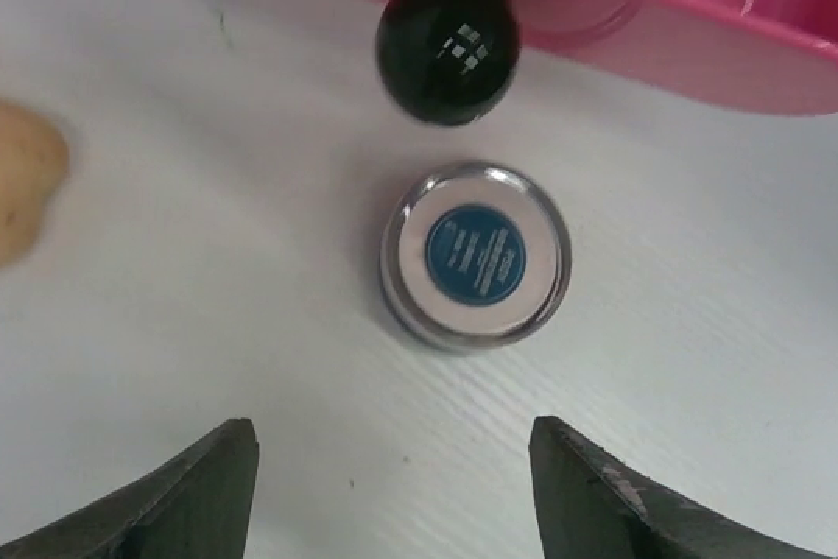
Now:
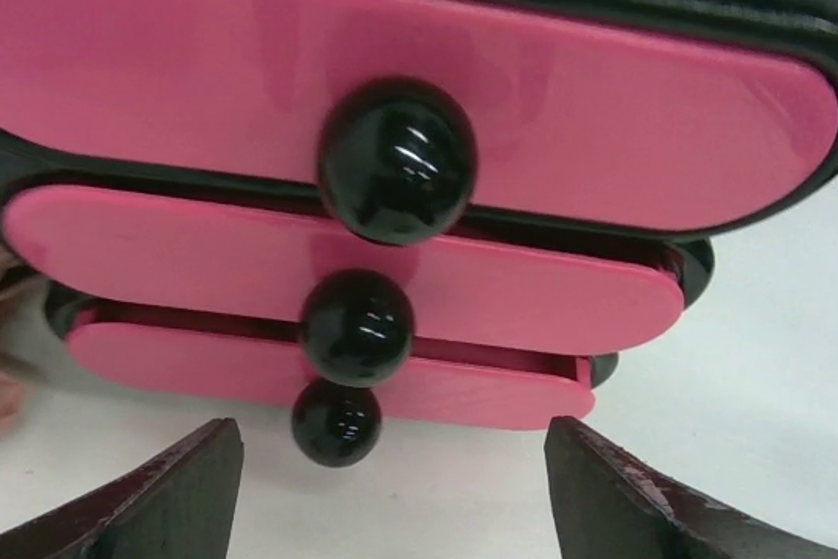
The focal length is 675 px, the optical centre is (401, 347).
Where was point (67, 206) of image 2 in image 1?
out of view
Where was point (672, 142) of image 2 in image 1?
out of view
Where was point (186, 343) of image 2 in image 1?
out of view
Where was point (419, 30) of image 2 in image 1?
out of view
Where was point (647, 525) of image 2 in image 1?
on the gripper
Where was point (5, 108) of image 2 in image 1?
out of view
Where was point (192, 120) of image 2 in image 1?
out of view
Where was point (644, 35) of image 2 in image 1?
out of view
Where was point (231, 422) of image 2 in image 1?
on the gripper
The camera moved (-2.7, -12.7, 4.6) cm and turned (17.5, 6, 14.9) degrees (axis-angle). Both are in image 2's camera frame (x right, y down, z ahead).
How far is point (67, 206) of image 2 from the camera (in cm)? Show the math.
Same point in image 1: out of view, so can't triangulate
Depth ≈ 15.7 cm
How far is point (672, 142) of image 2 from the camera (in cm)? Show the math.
Same point in image 1: out of view, so can't triangulate
Depth ≈ 13.1 cm
